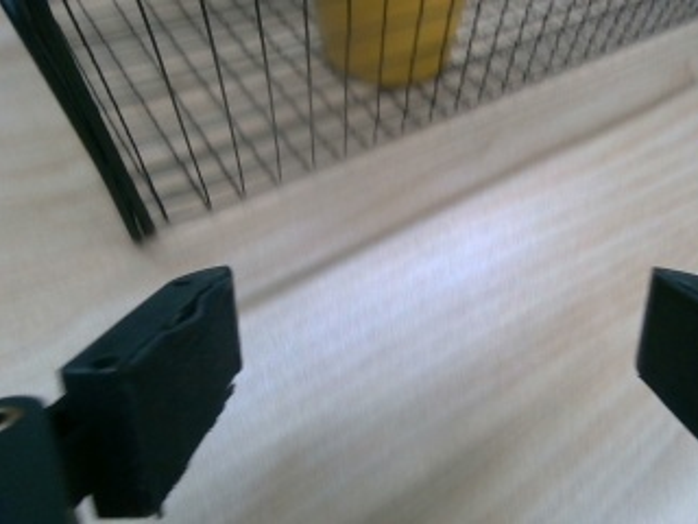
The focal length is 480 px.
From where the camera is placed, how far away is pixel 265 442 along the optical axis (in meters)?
0.126

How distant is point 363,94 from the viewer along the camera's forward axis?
0.202m

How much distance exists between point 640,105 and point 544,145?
61 millimetres

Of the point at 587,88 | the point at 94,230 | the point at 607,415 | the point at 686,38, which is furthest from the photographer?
the point at 686,38

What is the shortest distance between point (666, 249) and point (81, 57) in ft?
0.811

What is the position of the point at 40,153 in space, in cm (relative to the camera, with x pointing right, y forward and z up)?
(-11.0, 17.9, 3.9)

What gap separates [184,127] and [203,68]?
0.037m

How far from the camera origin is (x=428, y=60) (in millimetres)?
199

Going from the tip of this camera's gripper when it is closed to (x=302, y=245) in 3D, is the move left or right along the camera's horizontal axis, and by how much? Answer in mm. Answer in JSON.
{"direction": "left", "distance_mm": 35}

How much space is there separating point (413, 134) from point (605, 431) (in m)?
0.127

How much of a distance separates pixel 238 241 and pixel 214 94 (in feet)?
0.245

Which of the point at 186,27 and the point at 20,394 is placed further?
the point at 186,27

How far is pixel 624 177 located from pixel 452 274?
3.54 inches

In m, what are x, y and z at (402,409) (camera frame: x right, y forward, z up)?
(0.015, 0.131, -0.041)

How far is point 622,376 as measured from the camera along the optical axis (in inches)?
5.37

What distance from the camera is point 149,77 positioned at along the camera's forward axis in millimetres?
203

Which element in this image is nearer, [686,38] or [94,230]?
[94,230]

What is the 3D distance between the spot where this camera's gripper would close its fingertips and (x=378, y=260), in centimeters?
4.7

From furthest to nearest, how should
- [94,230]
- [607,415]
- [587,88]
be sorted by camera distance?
[587,88], [94,230], [607,415]

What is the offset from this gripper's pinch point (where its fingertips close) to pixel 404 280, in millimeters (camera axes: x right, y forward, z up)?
(-1, 41, 2)

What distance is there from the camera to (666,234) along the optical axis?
0.167 meters

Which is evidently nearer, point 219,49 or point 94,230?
point 94,230

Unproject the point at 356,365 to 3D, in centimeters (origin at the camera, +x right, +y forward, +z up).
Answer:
(0.3, 13.7, -3.0)

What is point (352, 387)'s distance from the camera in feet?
0.440

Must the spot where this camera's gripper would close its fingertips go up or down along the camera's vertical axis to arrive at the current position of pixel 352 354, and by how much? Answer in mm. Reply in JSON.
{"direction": "down", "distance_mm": 20}

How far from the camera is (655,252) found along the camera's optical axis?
0.532 feet

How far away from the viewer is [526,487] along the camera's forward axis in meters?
0.120
